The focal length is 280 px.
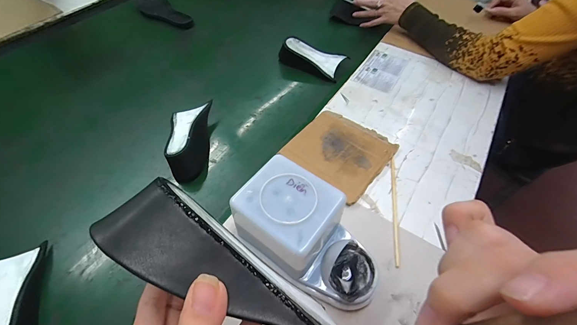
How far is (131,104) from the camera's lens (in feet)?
1.90

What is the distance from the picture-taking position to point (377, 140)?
0.52 metres

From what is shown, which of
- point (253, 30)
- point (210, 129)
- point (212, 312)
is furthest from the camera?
point (253, 30)

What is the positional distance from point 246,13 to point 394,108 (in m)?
0.55

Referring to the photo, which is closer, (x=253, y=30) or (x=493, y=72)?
(x=493, y=72)

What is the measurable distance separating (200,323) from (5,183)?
0.54 metres

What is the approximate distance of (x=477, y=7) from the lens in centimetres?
75.4

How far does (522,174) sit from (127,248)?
1.02 m

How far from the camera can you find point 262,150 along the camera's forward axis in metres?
0.53

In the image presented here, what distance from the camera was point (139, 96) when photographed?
595mm

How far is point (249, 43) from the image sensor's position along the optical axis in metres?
0.76

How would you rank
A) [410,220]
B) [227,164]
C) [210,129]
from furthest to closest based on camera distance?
[210,129] → [227,164] → [410,220]

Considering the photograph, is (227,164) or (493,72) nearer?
(227,164)

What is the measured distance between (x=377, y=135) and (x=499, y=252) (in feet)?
1.39

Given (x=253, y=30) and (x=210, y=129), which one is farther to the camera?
(x=253, y=30)

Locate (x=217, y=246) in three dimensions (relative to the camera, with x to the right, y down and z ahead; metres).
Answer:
(-0.039, 0.046, 0.155)

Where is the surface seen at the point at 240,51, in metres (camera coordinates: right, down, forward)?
(-0.128, -0.290, 0.731)

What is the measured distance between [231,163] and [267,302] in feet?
1.23

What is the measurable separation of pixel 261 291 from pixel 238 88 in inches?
21.63

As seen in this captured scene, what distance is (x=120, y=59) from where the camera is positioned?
26.91 inches

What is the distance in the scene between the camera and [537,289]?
0.292 feet

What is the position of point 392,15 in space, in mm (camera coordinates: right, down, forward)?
(260, -368, 712)

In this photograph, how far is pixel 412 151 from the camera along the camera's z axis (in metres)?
0.51
